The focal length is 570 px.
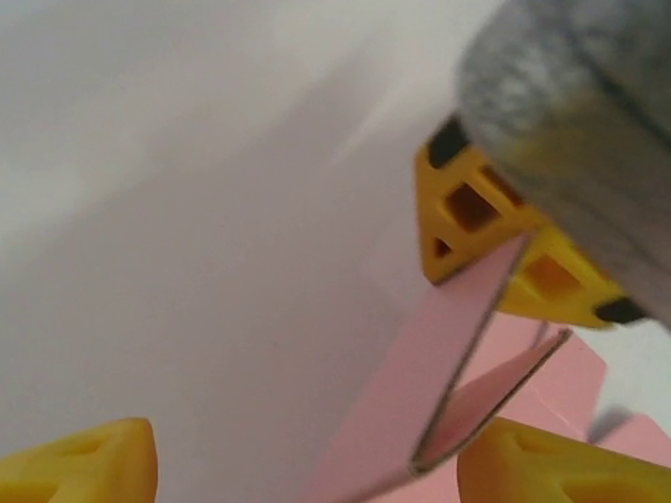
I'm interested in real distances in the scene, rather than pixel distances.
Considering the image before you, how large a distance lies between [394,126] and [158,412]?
17.3 centimetres

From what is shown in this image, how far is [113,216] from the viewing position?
21.9cm

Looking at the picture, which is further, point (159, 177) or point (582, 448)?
point (159, 177)

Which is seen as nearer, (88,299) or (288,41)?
(88,299)

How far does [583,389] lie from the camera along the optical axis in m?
0.256

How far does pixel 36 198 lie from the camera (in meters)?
0.211

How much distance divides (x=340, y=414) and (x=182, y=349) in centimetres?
6.5

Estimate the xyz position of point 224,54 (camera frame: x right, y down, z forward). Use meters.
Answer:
(-0.053, -0.095, 0.266)

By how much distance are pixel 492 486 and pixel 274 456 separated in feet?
0.454

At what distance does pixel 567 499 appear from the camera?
68 millimetres

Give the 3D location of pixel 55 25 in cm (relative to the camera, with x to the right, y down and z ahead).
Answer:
(-12.5, -10.1, 24.2)

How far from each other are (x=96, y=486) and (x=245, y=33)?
0.248m

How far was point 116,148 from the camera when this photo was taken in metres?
0.230

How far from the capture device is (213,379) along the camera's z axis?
208 millimetres

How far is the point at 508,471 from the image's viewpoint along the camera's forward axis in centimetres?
7.6

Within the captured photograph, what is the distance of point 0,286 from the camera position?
195mm

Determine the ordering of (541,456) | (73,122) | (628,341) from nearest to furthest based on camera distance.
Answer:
(541,456), (73,122), (628,341)

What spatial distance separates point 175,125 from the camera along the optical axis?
0.243 m

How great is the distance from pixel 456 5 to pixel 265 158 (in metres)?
0.170

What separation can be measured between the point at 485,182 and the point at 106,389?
0.156 meters

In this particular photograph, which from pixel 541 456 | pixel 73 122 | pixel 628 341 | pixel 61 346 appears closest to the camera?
pixel 541 456

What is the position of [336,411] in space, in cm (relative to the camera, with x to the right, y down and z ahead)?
(0.0, 6.1, 22.0)

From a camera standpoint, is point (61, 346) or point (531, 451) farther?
point (61, 346)
